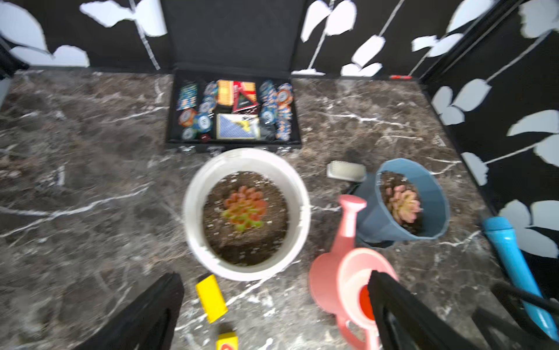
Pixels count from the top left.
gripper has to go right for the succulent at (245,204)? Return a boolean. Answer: false
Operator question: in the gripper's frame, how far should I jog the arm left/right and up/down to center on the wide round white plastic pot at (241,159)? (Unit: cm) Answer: 5.0 cm left and 3.4 cm down
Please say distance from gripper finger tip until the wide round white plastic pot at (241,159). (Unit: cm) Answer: 22.1 cm
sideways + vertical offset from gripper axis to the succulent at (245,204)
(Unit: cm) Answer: 4.2 cm left and 8.4 cm down
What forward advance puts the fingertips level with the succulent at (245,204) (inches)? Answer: 6.8 in
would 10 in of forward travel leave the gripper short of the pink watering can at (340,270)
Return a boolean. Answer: false
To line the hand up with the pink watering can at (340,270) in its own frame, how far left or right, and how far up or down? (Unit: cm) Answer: 9.2 cm right and 15.0 cm down
